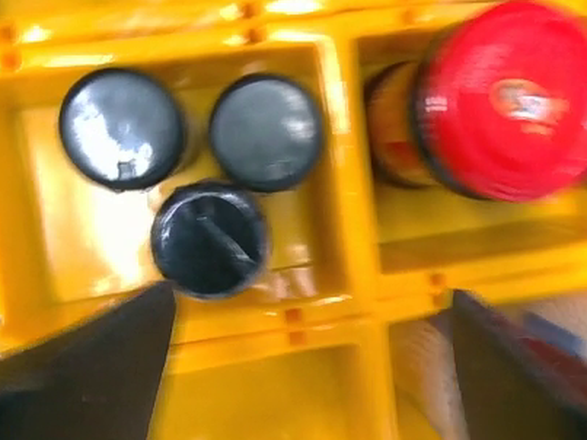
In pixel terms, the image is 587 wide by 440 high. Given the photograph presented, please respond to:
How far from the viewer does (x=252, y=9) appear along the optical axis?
0.724ft

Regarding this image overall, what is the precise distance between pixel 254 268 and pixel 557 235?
0.166m

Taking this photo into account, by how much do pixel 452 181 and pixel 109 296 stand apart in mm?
190

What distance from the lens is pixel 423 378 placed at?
25.3 cm

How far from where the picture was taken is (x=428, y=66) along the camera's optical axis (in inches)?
7.32

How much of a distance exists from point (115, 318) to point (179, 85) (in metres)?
0.175

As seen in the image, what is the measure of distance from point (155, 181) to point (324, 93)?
0.076 meters

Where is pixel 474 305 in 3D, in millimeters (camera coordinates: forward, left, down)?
(128, -42, 20)

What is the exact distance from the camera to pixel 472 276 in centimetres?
24.6

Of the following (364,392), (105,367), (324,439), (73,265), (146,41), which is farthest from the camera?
(324,439)

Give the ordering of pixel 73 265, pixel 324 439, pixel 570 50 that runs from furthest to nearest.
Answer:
1. pixel 324 439
2. pixel 73 265
3. pixel 570 50

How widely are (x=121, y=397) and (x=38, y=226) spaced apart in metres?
0.200

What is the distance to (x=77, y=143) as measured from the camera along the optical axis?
192 mm

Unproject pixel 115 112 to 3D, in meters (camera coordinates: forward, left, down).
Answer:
(0.192, 0.058, -0.035)

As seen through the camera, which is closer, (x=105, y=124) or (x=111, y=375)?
(x=111, y=375)

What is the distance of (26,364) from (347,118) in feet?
0.528

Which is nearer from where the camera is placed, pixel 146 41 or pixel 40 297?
pixel 146 41

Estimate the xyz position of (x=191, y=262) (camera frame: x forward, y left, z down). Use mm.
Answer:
(196, 34, 15)

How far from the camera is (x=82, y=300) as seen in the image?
29.9cm

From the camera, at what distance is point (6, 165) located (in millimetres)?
276

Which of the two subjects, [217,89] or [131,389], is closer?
[131,389]

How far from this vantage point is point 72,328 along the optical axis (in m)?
0.110

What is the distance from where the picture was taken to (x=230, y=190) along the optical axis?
19.6cm
